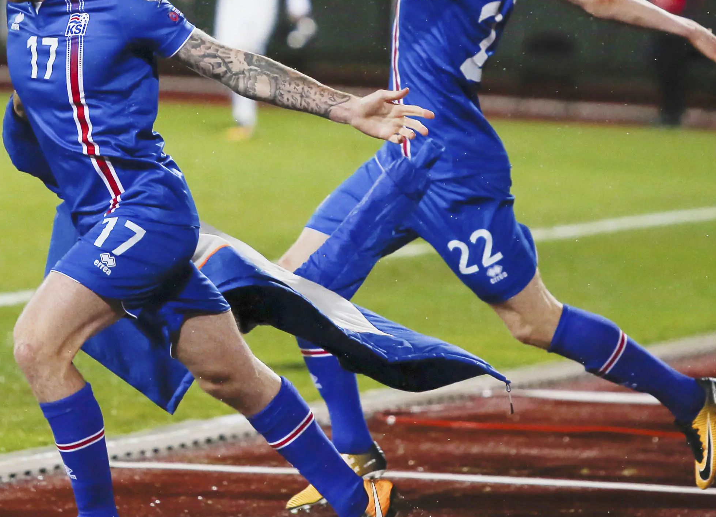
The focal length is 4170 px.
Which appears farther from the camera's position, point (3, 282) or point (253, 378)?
point (3, 282)

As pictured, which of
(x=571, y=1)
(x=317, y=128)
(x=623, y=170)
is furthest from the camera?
(x=317, y=128)

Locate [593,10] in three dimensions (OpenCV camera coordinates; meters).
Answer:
(0.79, -0.83, 14.00)

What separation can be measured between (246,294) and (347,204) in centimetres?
195

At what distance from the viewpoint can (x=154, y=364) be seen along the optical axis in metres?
11.8

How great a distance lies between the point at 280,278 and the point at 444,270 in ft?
51.0

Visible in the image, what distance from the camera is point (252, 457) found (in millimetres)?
15918

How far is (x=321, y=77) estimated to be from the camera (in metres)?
62.9

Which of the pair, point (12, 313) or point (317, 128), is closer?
point (12, 313)

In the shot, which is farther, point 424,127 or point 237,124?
point 237,124

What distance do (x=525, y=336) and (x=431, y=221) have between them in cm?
66

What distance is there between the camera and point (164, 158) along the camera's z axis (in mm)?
11433

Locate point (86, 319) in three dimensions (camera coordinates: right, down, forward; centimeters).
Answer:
(-72, 16, 1104)

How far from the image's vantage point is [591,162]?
139ft

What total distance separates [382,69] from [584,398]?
47.7 meters

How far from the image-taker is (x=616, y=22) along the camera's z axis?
13.8 meters

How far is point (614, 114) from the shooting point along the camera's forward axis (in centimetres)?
5682

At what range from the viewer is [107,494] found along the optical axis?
11.5 meters

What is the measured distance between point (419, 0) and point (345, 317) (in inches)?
65.8

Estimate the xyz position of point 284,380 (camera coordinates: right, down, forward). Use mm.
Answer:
(-199, 333, 11405)

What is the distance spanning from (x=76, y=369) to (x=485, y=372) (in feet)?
4.59

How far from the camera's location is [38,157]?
38.3 feet

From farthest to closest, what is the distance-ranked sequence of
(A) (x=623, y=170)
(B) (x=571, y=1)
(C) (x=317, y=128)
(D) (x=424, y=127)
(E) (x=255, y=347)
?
(C) (x=317, y=128) > (A) (x=623, y=170) > (E) (x=255, y=347) > (B) (x=571, y=1) > (D) (x=424, y=127)
